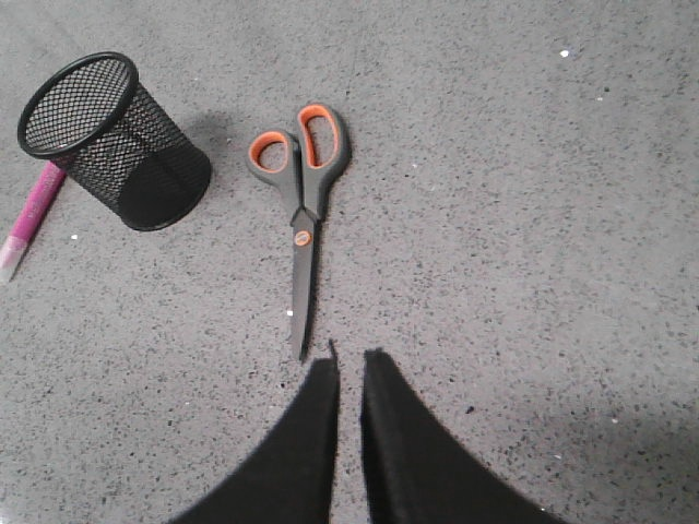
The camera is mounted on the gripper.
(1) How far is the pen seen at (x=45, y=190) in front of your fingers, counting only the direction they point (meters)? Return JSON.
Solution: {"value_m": 0.354}
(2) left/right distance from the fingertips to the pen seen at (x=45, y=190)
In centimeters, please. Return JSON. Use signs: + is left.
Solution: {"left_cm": 25.8}
